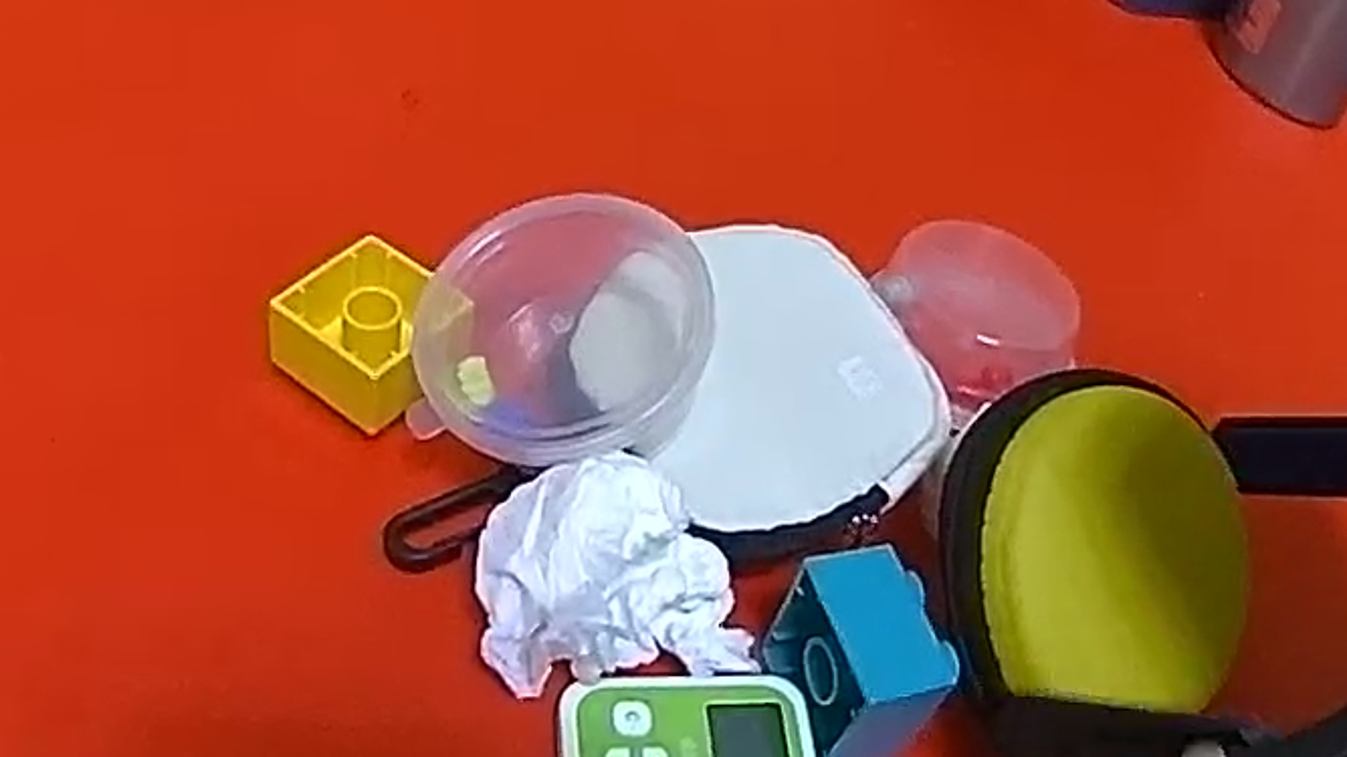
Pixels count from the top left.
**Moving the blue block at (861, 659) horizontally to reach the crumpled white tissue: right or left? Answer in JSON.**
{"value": "left"}

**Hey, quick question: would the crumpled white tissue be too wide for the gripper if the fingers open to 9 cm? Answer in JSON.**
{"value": false}

